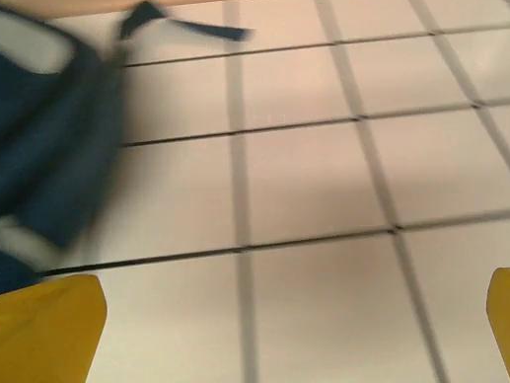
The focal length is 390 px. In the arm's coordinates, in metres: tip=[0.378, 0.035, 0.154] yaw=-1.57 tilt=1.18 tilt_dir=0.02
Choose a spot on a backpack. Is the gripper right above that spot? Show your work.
Backpack: at (29, 136)
Where the gripper would land: below the image
Offset right in the image ≈ -0.168 m
Offset up in the image ≈ 0.133 m
Image right, in the arm's axes = (cos(yaw), sin(yaw)) = (cos(-1.57), sin(-1.57)) = (0.001, -1.000)
Image up, in the arm's axes = (-sin(yaw), cos(yaw)) = (1.000, 0.001)
Move = offset right × image right + offset up × image up = -0.168 × (0.001, -1.000) + 0.133 × (1.000, 0.001) = (0.133, 0.168) m
Goal = tip + move = (0.378, 0.035) + (0.133, 0.168) = (0.511, 0.203) m
Length of the move = √(0.133² + 0.168²) = 0.214 m
Lined up (within 0.02 m)? 0.214 ≥ 0.02, so no
